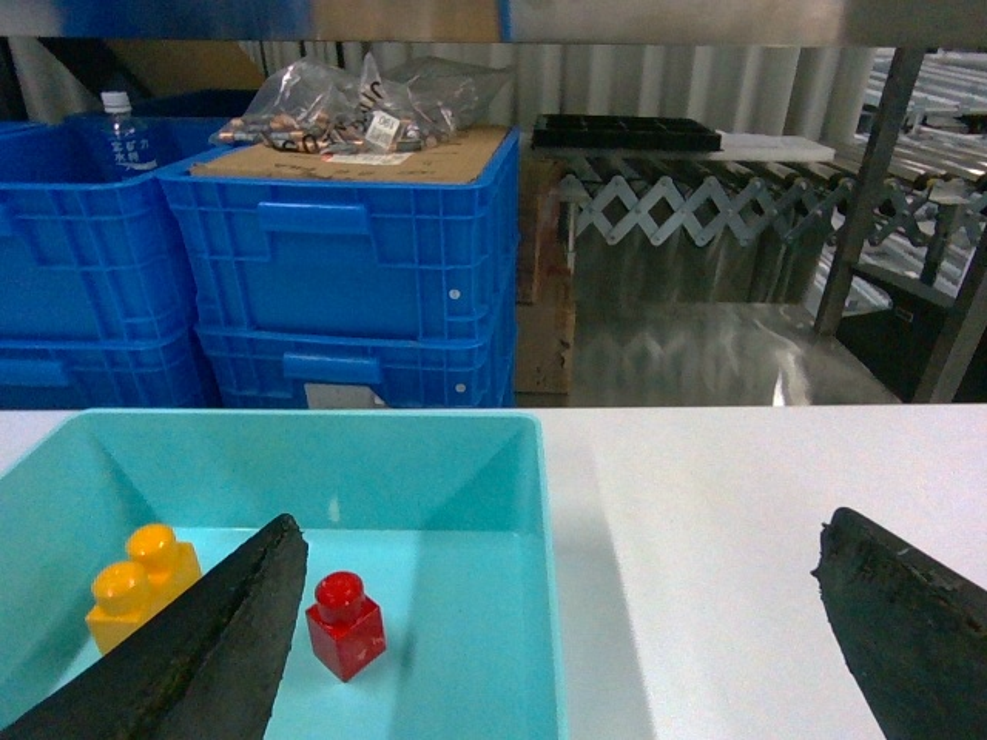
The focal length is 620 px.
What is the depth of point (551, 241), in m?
1.158
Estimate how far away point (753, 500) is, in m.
0.503
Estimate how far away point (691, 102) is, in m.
1.913
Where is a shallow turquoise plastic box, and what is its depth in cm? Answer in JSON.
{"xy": [423, 501], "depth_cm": 44.0}
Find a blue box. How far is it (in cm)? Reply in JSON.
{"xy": [364, 261], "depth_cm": 60.3}
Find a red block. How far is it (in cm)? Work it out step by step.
Position in the image: (344, 615)
Endpoints: (313, 647), (372, 601)
Apparent size = sqrt((372 - 313)**2 + (647 - 601)**2) = 75 px
Actual size ~ 4.2 cm
Distance from the camera = focal length * actual size / apparent size = 620 * 4.2 / 75 = 34.7 cm
